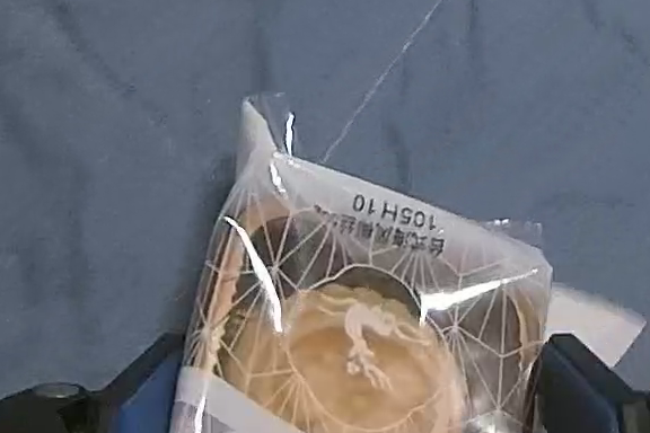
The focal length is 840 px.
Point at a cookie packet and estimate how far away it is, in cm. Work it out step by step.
Position in the image: (356, 385)
Opposite edges: (195, 309), (532, 389)
Size in pixels = √((532 - 195)² + (389 - 309)²) = 346 px
Physical size ≈ 5.7 cm
Depth = focal length · physical size / size in pixels = 840 · 5.7 / 346 = 13.8 cm
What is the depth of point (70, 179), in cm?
17.8
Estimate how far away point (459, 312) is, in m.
0.138
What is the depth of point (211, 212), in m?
0.183
